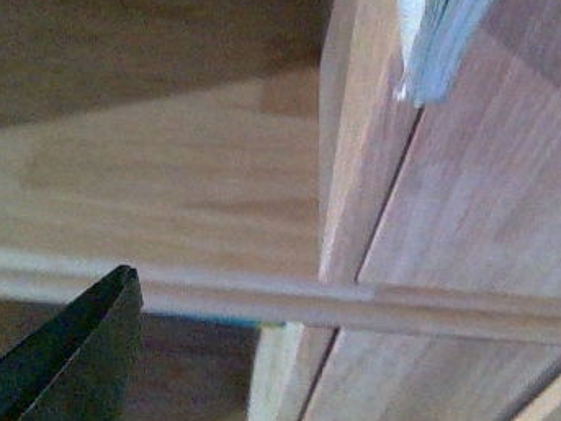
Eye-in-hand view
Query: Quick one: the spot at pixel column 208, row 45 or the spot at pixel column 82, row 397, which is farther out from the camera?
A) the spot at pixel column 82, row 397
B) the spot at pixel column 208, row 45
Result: B)
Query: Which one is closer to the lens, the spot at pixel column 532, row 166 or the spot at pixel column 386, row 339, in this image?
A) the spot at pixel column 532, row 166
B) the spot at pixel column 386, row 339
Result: A)
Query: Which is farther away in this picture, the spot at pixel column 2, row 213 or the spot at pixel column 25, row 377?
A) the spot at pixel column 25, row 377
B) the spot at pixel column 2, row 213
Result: B)
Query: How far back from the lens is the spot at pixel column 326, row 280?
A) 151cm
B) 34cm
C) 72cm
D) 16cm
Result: B)
